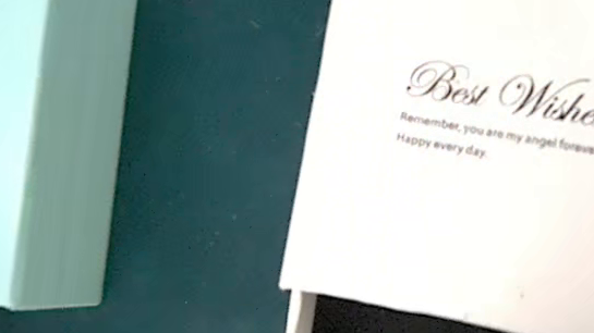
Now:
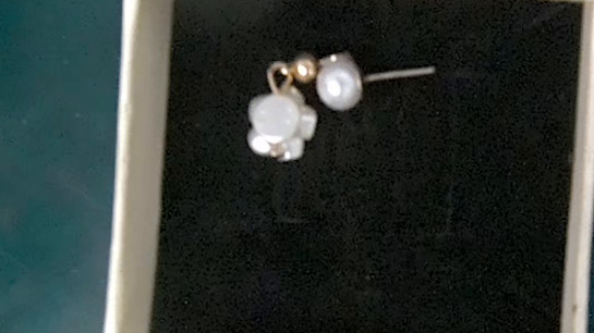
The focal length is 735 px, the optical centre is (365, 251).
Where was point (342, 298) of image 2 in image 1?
out of view
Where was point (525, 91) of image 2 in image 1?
out of view
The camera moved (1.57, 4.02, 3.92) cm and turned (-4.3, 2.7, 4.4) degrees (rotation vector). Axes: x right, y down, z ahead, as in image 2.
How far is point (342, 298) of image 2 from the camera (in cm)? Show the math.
Same point in image 1: out of view, so can't triangulate
Depth ~ 13.2 cm
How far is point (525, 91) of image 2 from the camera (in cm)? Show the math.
Same point in image 1: out of view, so can't triangulate
Depth ~ 12.8 cm
